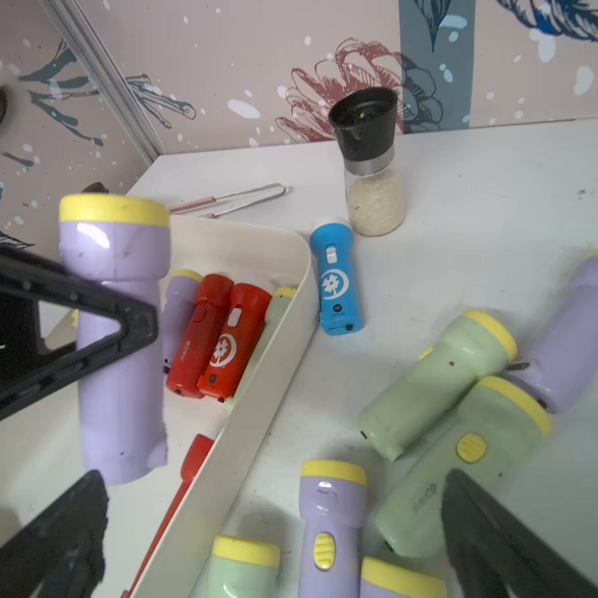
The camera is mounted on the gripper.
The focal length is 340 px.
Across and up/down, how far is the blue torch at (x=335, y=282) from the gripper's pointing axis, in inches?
To line the gripper up with the blue torch at (x=335, y=282) in its own frame, it should move 2.2 in to the right and 1.8 in down.
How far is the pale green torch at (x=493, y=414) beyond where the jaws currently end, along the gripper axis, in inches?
Roughly 3.7 in.
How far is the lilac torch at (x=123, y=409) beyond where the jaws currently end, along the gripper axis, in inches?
Roughly 2.0 in.
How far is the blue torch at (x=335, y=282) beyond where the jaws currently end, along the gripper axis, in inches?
Roughly 9.2 in.
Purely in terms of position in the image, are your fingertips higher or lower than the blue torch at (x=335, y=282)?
The fingertips are lower in the image.
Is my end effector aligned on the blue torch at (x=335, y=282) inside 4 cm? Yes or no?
no
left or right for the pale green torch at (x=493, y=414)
Right for the pale green torch at (x=493, y=414).
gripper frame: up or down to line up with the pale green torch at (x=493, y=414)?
Go down.
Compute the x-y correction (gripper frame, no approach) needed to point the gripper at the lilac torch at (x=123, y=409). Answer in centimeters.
Shift 6.9 cm to the left and 2.1 cm down.
